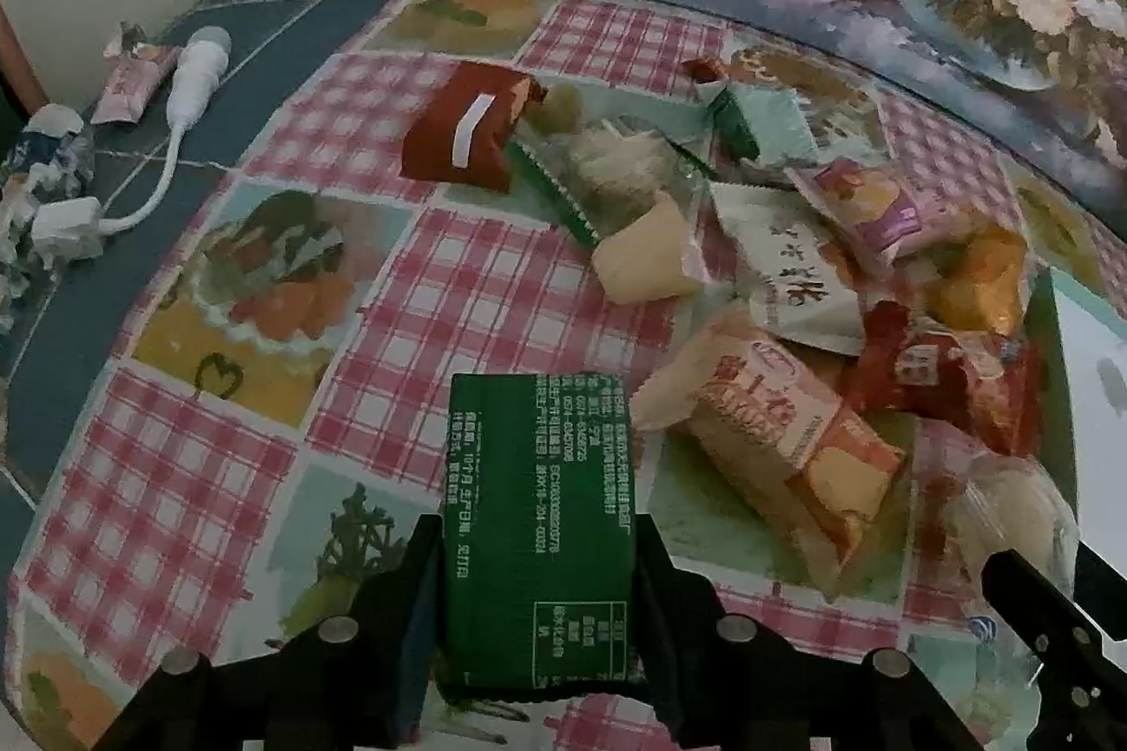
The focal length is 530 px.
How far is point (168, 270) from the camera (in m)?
0.229
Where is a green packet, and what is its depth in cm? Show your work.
Location: (539, 472)
Edges: (443, 534), (633, 535)
Size in the image = sqrt((633 - 443)^2 + (535 - 534)^2) = 190 px
Actual size ≈ 3.8 cm
Distance from the camera = focal length * actual size / size in the image = 530 * 3.8 / 190 = 10.6 cm
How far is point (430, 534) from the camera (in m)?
0.103
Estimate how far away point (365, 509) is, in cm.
18.1
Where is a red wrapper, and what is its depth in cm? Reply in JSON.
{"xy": [978, 382], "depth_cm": 14.1}
